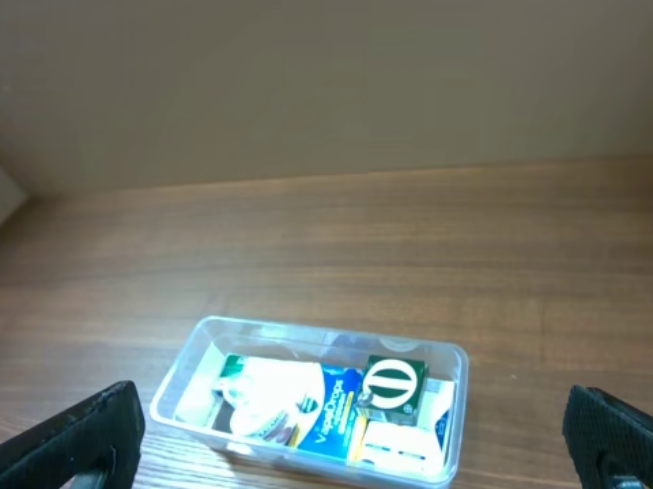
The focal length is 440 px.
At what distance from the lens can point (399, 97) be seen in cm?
70.0

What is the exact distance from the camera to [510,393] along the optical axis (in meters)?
0.478

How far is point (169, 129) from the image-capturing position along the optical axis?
0.862 metres

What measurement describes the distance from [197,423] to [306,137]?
500 millimetres

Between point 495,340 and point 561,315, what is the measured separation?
88 millimetres

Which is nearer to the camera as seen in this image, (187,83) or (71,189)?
(187,83)

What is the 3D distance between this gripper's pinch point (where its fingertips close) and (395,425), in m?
0.384

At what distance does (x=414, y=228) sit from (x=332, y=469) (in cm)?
38.3

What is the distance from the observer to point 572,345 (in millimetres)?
494

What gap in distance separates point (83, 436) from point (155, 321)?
66.6cm

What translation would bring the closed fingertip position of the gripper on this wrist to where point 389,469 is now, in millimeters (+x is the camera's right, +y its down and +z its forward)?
(51, 173, 307)

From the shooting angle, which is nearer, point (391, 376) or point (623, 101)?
point (391, 376)

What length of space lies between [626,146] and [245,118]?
0.645 m

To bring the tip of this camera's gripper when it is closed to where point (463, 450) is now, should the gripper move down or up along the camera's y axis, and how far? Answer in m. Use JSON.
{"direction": "down", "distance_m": 0.182}

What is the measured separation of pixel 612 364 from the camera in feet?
1.530

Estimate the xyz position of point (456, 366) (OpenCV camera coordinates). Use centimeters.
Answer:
(13.0, 12.1, 42.8)

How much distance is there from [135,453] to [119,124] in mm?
902

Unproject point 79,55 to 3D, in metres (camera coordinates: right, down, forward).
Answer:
(-0.414, -0.321, 0.778)

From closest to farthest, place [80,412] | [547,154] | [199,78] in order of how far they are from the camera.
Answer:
[80,412], [547,154], [199,78]

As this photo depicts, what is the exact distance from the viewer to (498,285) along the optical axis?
57.9 cm

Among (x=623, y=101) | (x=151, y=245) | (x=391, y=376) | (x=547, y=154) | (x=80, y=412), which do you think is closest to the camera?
(x=80, y=412)

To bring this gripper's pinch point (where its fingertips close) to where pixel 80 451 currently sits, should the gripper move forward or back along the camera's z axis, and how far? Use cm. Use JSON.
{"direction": "back", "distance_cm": 1.7}

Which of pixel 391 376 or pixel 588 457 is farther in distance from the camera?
pixel 391 376

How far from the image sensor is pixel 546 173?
705mm

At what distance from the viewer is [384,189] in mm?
783

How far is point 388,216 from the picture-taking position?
0.732 meters

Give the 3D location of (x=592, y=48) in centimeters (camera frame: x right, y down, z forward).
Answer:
(36.8, -27.2, 57.5)
